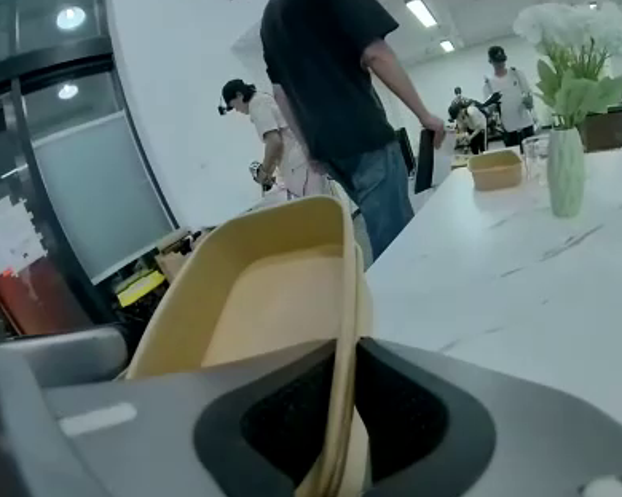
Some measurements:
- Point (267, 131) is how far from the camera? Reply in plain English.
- By my estimate, point (267, 131) is 5ft from the camera.
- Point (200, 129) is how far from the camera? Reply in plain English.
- By my estimate, point (200, 129) is 7ft from the camera.
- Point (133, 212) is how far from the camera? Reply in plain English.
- By my estimate, point (133, 212) is 6ft from the camera.
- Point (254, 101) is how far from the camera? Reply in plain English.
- By my estimate, point (254, 101) is 5ft from the camera.
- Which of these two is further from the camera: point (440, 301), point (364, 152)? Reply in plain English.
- Out of point (440, 301) and point (364, 152), the one further from the camera is point (364, 152).
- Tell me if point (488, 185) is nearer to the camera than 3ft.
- Yes.
